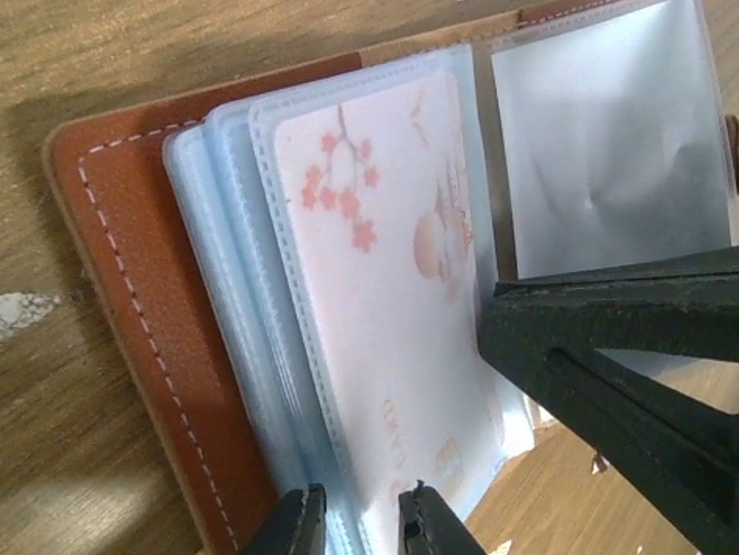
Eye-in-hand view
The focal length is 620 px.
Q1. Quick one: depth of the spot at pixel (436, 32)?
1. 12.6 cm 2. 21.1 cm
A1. 1

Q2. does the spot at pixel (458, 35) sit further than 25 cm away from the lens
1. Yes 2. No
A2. 2

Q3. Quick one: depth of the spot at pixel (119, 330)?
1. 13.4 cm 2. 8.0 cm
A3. 2

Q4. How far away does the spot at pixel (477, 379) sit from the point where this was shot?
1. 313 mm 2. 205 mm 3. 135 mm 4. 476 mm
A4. 3

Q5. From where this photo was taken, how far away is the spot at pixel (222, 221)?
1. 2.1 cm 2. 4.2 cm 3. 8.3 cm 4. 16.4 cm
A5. 3

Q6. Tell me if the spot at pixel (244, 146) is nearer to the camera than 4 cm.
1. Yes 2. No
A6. 2

